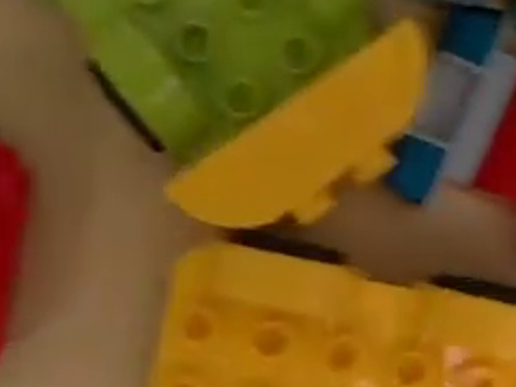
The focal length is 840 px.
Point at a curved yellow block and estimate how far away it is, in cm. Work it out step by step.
Pixel: (297, 134)
Endpoints: (208, 223), (426, 73)
Apparent span = √((426 − 208)² + (223 − 73)²) = 265 px
Physical span ≈ 5.6 cm
Depth = focal length × physical span ÷ apparent span = 840 × 5.6 ÷ 265 = 17.8 cm
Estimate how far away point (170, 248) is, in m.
0.209
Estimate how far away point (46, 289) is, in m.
0.208
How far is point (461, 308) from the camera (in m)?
0.186
